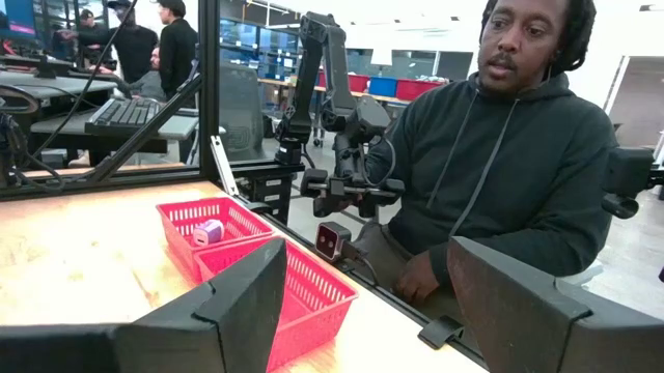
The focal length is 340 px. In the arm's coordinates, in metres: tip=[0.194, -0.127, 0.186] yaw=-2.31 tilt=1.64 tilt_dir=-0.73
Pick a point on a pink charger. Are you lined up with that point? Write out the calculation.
Pink charger: pixel (209, 233)
Where the gripper would land, going straight down: below the image
Gap right in the image ≈ -0.176 m
Gap up in the image ≈ 0.337 m
Image right, in the arm's axes = (cos(yaw), sin(yaw)) = (cos(-2.31), sin(-2.31)) = (-0.674, -0.739)
Image up, in the arm's axes = (-sin(yaw), cos(yaw)) = (0.739, -0.674)
Move = gap right × image right + gap up × image up = -0.176 × (-0.674, -0.739) + 0.337 × (0.739, -0.674) = (0.368, -0.097) m
Target = tip + move = (0.194, -0.127) + (0.368, -0.097) = (0.562, -0.224) m
Length of the move = √(0.368² + (-0.097)²) = 0.381 m
Lined up (within 0.02 m)? 0.381 ≥ 0.02, so no
